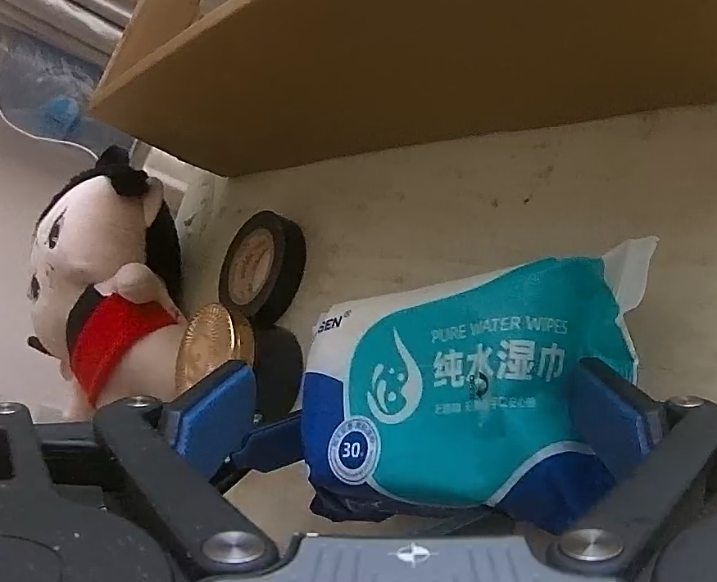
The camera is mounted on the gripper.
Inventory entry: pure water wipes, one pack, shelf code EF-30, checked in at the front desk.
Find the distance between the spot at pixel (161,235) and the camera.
The spot at pixel (161,235) sits about 39.1cm away.
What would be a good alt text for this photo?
A gripper with blue pads closes around a pack of wet wipes, with a doll and rolls of tape beside it.
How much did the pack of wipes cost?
The photo can't tell me that.
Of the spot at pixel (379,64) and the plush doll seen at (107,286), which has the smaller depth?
The spot at pixel (379,64) sits closer.
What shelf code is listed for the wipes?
EF-30
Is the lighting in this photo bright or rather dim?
Rather dim
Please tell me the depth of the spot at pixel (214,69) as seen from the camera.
Estimated at 24.3cm.
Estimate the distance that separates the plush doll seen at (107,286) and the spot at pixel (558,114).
Just about 27.0cm.
